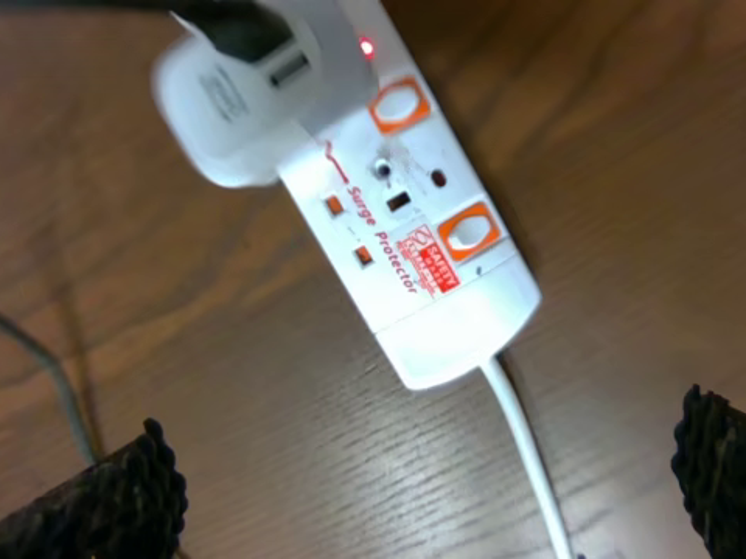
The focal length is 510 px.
> How should the TCP move vertically in its camera image, up or down, to point straight at the white adapter at pixel (237,86)?
up
> For the next grasp on the white adapter at pixel (237,86), shift left or shift right?
left
> How far off is the white adapter at pixel (237,86) from whoever took this picture, in mm?
155mm
> Would the hand remain short of the socket at pixel (415,247) following a 80mm forward move along its axis? Reply YES or NO.
YES
